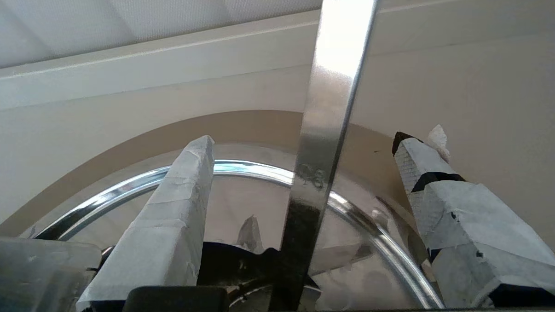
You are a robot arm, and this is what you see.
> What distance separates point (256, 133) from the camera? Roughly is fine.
~0.17 metres
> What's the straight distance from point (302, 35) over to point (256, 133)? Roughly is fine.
~0.07 metres
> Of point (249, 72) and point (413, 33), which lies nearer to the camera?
point (413, 33)
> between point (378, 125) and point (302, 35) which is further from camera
point (302, 35)
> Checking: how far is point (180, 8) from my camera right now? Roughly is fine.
~0.20 metres
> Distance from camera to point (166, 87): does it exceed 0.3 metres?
no
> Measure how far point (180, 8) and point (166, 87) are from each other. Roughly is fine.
~0.06 metres
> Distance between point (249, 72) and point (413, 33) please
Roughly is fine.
~0.11 metres
